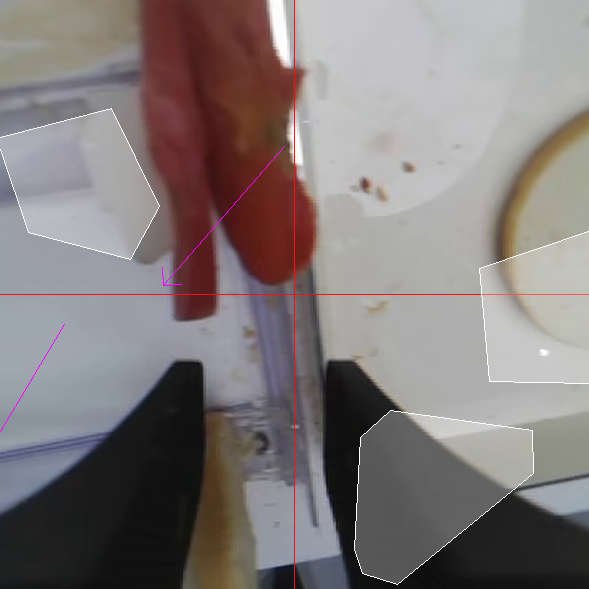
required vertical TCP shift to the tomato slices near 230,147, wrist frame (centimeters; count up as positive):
4
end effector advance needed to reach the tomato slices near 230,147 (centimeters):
5
